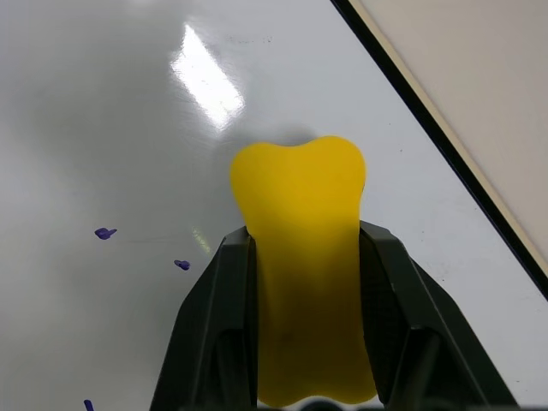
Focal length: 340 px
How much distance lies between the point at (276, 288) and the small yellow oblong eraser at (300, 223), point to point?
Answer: Around 0.017 meters
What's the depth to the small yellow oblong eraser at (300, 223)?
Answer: Around 0.085 meters
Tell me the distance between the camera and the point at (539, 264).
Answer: Around 0.128 meters
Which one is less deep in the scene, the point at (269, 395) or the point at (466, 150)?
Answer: The point at (269, 395)
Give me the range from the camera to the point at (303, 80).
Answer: Around 0.112 meters
